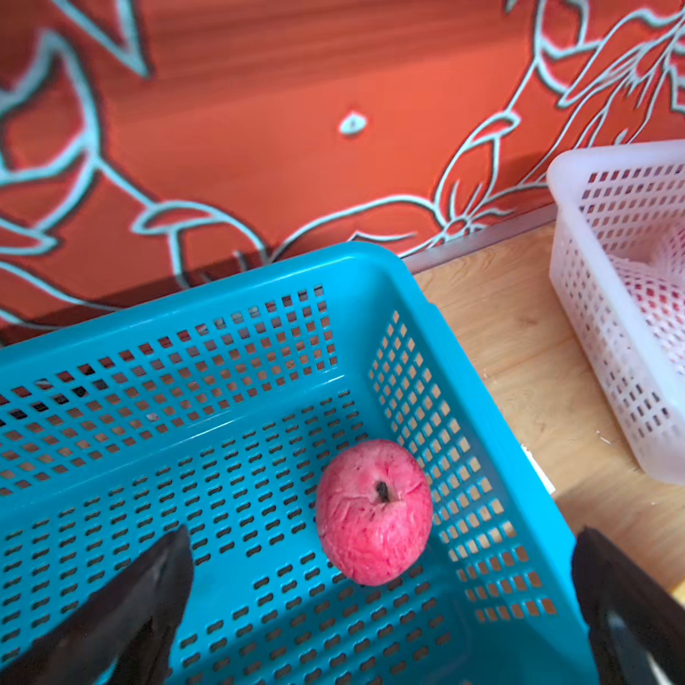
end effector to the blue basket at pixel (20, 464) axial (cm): 11.2
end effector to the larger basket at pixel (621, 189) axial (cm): 28.5
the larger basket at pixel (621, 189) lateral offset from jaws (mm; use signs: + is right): 206
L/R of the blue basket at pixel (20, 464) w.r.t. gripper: left
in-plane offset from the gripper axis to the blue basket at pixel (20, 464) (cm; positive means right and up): (-22.1, -8.6)
